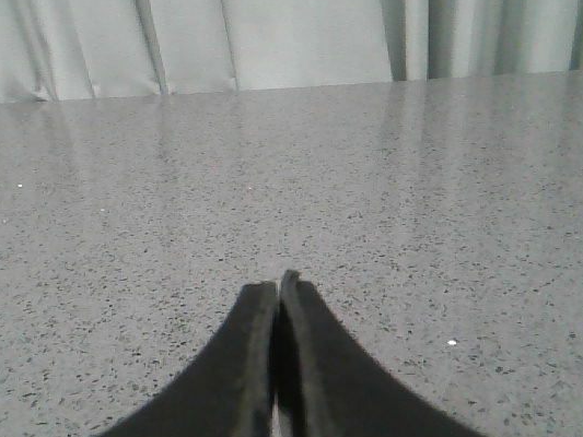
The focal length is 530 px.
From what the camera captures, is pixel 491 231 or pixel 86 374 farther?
pixel 491 231

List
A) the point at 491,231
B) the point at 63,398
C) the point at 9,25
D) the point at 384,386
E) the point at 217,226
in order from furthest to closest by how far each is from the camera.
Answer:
the point at 9,25 → the point at 217,226 → the point at 491,231 → the point at 63,398 → the point at 384,386

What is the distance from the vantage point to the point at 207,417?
6.8cm

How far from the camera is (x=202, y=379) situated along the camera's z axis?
3.08 inches

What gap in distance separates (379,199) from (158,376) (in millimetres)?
197

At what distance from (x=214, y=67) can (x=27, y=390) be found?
51.0cm

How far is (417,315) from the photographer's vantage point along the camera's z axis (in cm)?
25.2

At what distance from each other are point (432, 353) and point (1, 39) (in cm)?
65.0

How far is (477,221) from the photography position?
33.0 centimetres

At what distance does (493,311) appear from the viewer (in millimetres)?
251

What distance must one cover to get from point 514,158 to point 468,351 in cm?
23.4

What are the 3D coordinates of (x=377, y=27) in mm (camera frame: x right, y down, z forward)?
(105, -233, 650)

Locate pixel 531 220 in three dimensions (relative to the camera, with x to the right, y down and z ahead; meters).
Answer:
(0.143, 0.001, 0.328)

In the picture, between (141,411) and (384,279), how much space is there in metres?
0.22

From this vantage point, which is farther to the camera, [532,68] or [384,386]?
[532,68]

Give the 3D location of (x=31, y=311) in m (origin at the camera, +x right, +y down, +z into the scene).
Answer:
(-0.131, 0.047, 0.270)

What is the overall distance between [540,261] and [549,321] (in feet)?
0.17

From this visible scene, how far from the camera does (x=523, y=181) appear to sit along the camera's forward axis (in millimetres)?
377

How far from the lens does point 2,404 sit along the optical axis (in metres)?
0.21

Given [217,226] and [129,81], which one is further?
[129,81]

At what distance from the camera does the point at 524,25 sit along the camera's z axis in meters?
0.67

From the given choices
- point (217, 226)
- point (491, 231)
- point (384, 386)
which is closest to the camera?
point (384, 386)

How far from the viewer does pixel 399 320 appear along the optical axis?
0.818 feet
